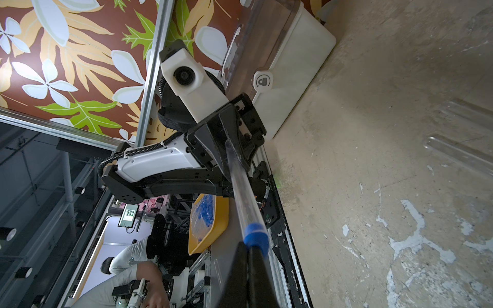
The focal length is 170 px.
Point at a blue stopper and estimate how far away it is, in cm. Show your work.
Pixel: (256, 234)
Opposite edges: (243, 238), (269, 241)
Span in the image = sqrt((269 - 243)^2 + (241 - 238)^2) = 26 px
True span: about 1.3 cm
Distance = focal length * true span / span in the image = 170 * 1.3 / 26 = 8.5 cm
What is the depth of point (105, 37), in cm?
48.4
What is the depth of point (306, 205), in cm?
38.4
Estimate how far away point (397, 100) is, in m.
0.275
